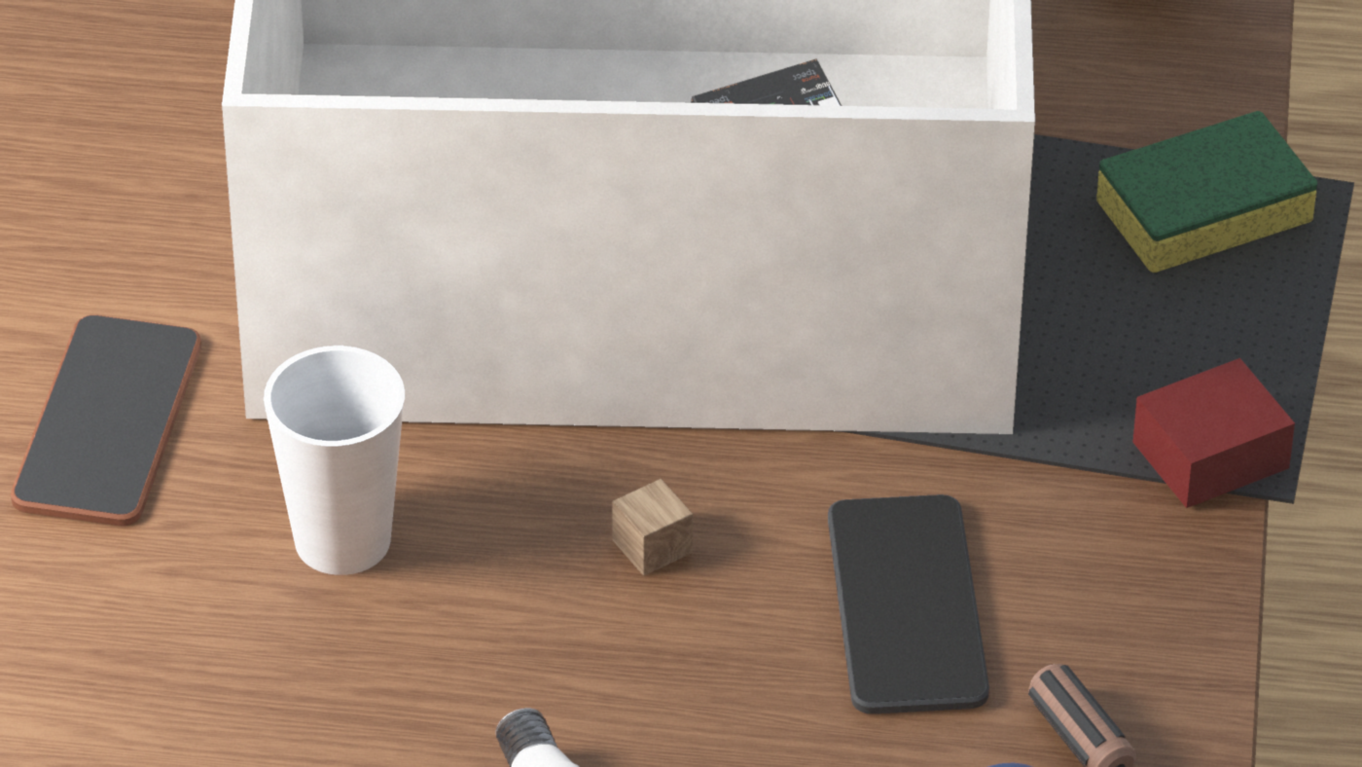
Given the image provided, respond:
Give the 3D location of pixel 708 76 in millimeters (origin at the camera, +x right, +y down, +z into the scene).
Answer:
(15, -171, 2937)

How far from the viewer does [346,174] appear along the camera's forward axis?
2.627m

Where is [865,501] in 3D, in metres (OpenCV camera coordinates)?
(0.095, 0.061, 2.704)

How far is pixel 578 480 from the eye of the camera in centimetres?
272.5

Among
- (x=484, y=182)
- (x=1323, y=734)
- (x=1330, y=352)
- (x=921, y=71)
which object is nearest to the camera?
(x=484, y=182)

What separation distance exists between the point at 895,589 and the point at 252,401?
35.4cm

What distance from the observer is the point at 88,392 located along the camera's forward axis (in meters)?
2.757

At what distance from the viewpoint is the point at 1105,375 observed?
277.7cm

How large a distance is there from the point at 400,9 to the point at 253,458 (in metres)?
0.325

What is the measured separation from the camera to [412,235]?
265.5cm

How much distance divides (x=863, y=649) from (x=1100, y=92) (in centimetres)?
44.8

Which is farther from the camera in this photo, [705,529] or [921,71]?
[921,71]

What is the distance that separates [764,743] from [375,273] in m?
0.314

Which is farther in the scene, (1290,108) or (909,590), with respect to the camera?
(1290,108)

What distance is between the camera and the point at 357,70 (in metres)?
2.939

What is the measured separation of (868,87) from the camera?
2932 millimetres

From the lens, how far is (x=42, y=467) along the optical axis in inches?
107.03
